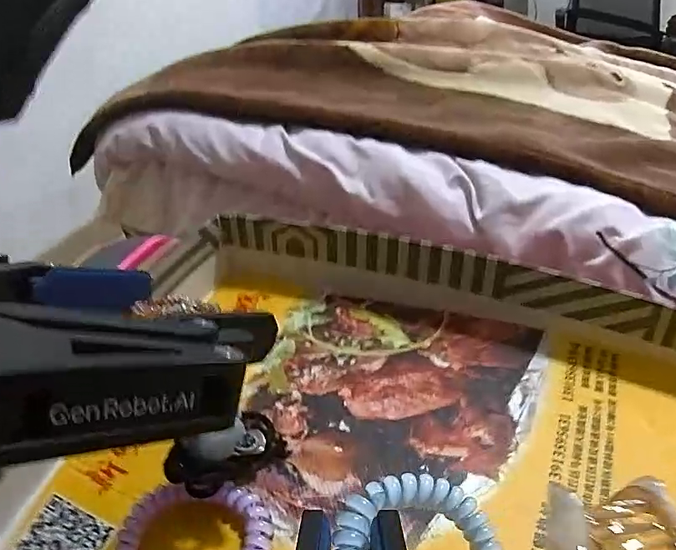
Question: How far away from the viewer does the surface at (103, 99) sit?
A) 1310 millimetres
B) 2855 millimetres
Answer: A

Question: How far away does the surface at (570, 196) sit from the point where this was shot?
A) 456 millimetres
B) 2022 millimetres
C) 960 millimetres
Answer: A

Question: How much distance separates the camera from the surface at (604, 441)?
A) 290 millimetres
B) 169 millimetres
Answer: B

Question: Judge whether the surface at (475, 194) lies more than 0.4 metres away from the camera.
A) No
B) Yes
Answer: B

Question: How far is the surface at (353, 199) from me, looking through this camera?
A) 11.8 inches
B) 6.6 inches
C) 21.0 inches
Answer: C

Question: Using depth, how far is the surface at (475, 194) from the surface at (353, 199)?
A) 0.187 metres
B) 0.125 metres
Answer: B

